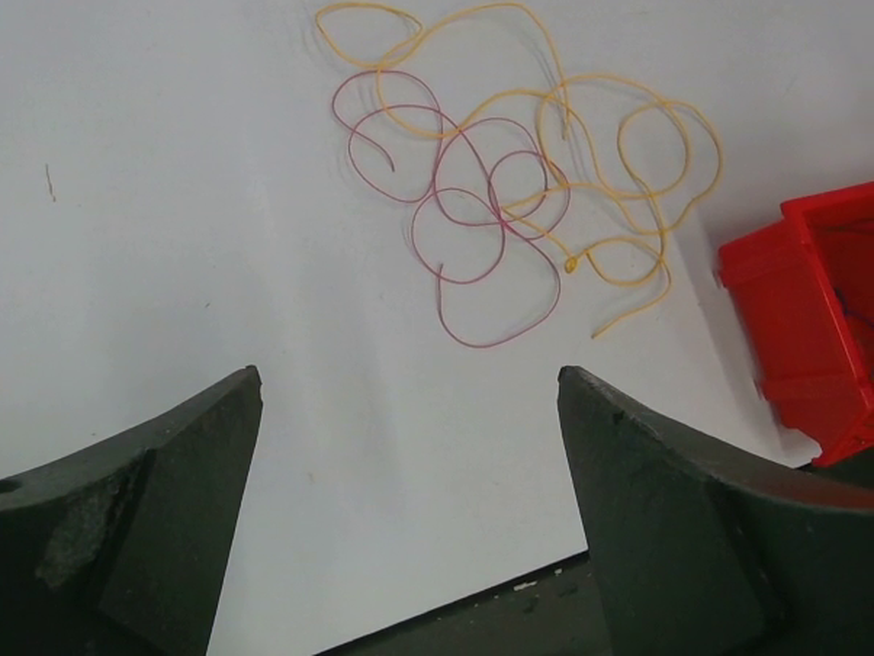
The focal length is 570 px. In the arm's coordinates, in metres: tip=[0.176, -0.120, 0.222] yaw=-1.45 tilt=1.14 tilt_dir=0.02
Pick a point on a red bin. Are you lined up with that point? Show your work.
Red bin: pixel (797, 277)
Where the gripper would land if lowered vertically: (340, 425)
Gap right in the picture ≈ 0.298 m
Gap up in the picture ≈ 0.094 m
Picture right, in the arm's axes = (cos(yaw), sin(yaw)) = (cos(-1.45), sin(-1.45)) = (0.121, -0.993)
Picture up, in the arm's axes = (-sin(yaw), cos(yaw)) = (0.993, 0.121)
Move = gap right · picture right + gap up · picture up = 0.298 · (0.121, -0.993) + 0.094 · (0.993, 0.121) = (0.129, -0.285) m
Goal = tip + move = (0.176, -0.120) + (0.129, -0.285) = (0.305, -0.405) m
Length of the move = √(0.129² + (-0.285)²) = 0.313 m
Lined up (within 0.02 m)? 0.313 ≥ 0.02, so no
